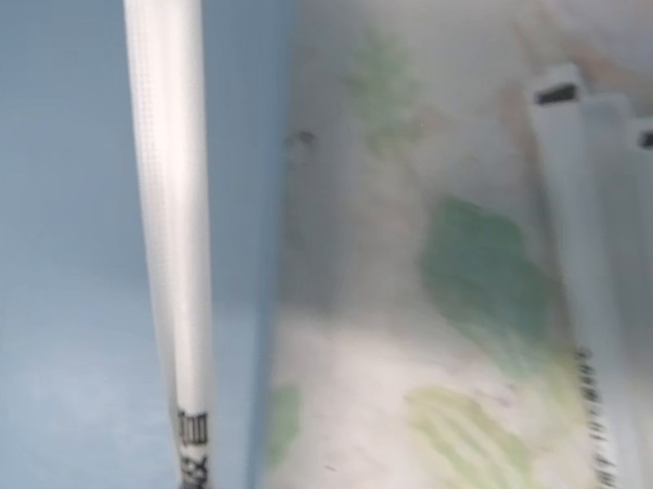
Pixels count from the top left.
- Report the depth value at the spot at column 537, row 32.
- about 17.7 centimetres
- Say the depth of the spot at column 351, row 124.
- about 17.7 centimetres
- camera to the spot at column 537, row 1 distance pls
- about 17.6 centimetres
